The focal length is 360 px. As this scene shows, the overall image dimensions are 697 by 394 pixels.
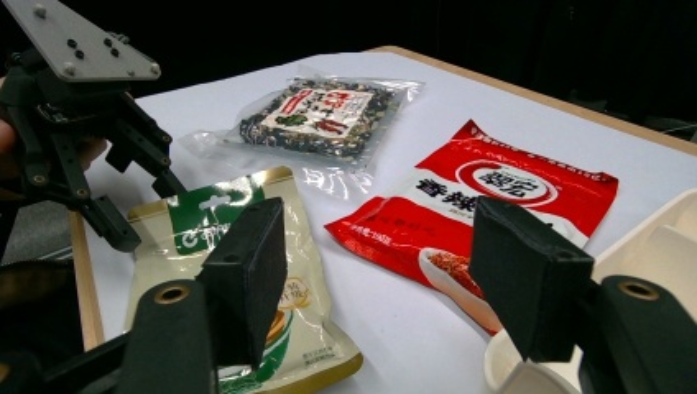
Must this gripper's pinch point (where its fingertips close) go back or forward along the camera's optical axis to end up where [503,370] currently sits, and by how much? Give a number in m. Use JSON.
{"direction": "forward", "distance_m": 0.037}

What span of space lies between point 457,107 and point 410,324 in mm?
318

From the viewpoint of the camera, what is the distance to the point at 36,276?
0.32 meters

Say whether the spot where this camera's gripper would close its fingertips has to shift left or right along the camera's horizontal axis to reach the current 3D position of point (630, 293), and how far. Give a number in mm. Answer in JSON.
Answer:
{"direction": "right", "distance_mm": 41}

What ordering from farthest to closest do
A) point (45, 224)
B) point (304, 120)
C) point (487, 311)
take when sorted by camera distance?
point (45, 224) → point (304, 120) → point (487, 311)

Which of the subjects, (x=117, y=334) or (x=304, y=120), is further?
(x=304, y=120)

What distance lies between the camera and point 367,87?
47.7cm

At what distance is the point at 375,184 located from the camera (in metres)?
0.33

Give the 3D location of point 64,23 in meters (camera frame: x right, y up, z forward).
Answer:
(-0.174, 0.106, 0.218)

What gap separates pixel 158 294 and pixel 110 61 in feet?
0.77

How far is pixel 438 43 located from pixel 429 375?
160.8cm

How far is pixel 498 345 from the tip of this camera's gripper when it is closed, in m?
0.09

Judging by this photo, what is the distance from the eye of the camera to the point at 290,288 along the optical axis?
0.752 ft

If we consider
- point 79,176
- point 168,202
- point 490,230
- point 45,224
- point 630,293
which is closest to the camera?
point 630,293

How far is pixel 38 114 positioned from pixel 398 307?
0.26 m

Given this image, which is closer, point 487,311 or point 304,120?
point 487,311

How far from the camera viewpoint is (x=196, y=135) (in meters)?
0.39

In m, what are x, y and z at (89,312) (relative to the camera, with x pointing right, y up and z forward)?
(-0.181, -0.081, 0.249)

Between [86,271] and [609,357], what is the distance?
1.086 feet

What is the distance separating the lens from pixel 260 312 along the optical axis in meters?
0.08

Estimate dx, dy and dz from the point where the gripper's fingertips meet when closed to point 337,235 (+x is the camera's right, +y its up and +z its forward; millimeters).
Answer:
(-16, -22, 156)

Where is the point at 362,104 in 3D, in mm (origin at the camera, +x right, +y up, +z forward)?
(18, 113, 436)

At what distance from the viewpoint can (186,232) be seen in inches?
10.82

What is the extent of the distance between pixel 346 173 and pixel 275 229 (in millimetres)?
243

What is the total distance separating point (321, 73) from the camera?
54.9cm

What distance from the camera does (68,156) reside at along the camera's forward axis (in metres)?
0.23

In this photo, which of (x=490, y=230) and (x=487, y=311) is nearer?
(x=490, y=230)
